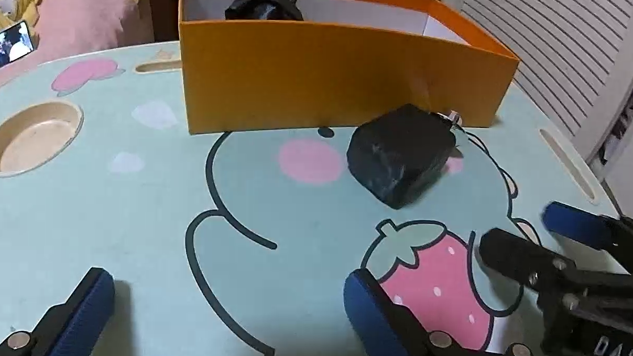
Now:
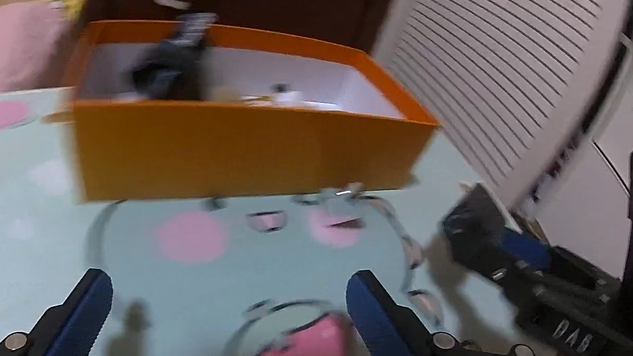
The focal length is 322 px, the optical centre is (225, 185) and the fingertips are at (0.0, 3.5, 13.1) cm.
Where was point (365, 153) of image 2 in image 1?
[461, 84]
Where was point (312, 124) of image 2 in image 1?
[415, 48]
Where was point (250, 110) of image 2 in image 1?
[353, 30]
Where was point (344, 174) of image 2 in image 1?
[443, 105]
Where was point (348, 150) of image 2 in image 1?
[447, 79]
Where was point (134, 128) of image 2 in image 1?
[244, 48]
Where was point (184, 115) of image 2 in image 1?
[292, 34]
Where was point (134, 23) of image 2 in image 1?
out of view
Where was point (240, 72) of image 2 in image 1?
[327, 17]
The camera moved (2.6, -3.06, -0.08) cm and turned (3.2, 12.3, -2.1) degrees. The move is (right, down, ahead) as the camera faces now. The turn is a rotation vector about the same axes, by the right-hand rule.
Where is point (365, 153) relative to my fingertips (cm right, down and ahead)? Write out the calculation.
Same point in image 1: (461, 84)
Lens distortion: too large to triangulate
Depth by eye ≈ 19.7 cm
Right of the camera ≈ 9.2 cm
Down from the camera ≈ -2.1 cm
From the fingertips = (right, down, depth) - fingertips = (9.2, -2.1, 19.7) - (0.0, 3.5, 13.1) = (9.2, -5.6, 6.6) cm
Between the fingers? no
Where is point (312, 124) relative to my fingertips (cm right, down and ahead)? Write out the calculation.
Same point in image 1: (415, 48)
Lens distortion: too large to triangulate
Depth by eye ≈ 16.7 cm
Right of the camera ≈ 4.7 cm
Down from the camera ≈ -3.3 cm
From the fingertips = (right, down, depth) - fingertips = (4.7, -3.3, 16.7) - (0.0, 3.5, 13.1) = (4.7, -6.8, 3.6) cm
Between the fingers? no
